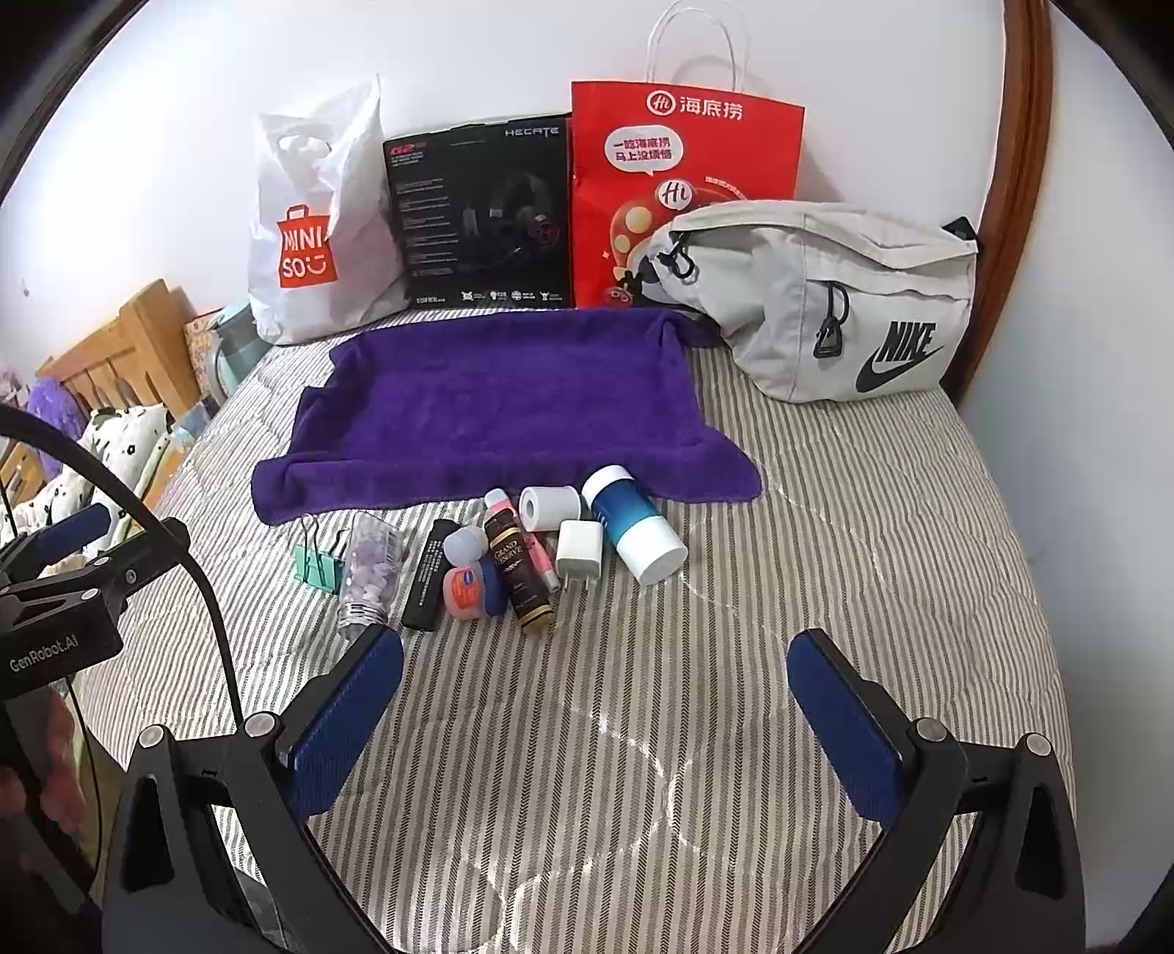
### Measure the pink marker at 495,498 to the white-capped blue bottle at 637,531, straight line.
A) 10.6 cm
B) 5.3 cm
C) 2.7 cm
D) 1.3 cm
A

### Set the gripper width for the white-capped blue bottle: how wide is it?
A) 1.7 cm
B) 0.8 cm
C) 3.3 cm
C

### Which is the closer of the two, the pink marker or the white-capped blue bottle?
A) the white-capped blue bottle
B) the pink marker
A

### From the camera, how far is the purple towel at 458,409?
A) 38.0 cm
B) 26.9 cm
A

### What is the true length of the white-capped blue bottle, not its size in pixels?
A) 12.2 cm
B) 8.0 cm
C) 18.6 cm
B

